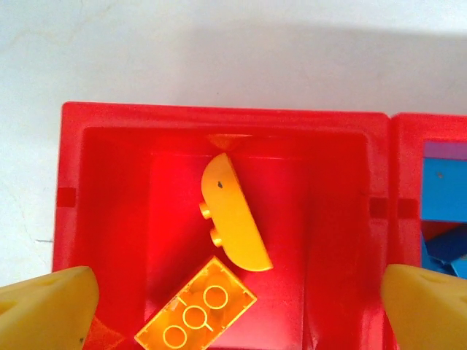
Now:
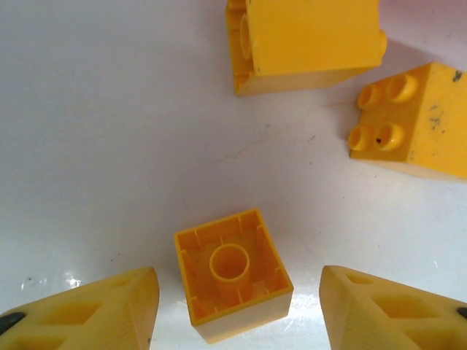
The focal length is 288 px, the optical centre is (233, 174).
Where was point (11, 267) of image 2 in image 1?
out of view
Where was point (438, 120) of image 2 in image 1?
out of view
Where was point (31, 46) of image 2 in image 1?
out of view
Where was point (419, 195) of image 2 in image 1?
out of view
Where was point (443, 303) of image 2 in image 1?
on the gripper
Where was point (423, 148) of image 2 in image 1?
out of view
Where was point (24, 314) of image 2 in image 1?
on the gripper
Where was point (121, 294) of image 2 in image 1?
on the gripper
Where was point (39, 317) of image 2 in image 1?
on the gripper
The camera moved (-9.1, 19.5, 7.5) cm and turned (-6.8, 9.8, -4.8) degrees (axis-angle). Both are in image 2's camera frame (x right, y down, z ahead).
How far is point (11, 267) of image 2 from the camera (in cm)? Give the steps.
In image 1: out of view, so can't triangulate
Depth by eye ≈ 10.1 cm
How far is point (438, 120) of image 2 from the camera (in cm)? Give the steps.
In image 1: out of view, so can't triangulate
Depth by eye ≈ 8.9 cm
